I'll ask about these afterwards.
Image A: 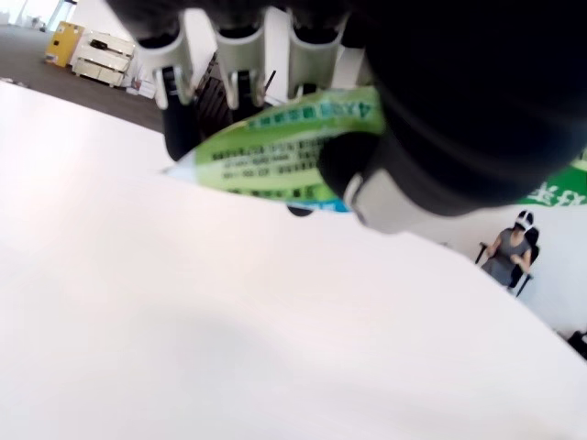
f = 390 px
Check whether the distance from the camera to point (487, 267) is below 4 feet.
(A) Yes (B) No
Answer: (B) No
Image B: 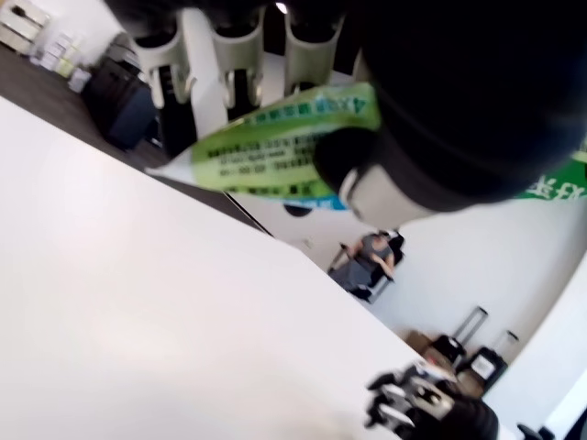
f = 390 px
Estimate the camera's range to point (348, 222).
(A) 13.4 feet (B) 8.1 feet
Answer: (A) 13.4 feet
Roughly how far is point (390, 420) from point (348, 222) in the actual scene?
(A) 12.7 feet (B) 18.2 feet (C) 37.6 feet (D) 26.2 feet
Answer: (A) 12.7 feet
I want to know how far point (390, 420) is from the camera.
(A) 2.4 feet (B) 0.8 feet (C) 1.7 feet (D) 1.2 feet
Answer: (B) 0.8 feet
